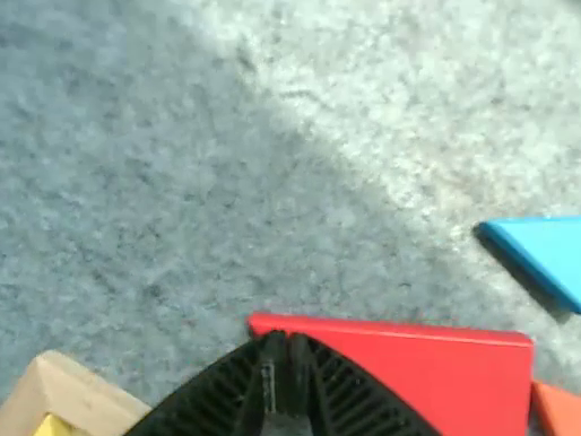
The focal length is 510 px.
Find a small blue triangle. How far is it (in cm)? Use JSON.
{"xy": [580, 256], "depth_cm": 12.3}
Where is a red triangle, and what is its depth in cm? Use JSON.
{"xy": [464, 378], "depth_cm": 11.7}
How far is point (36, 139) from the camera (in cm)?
12.5
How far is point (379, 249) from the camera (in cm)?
13.1
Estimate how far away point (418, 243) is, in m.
0.131
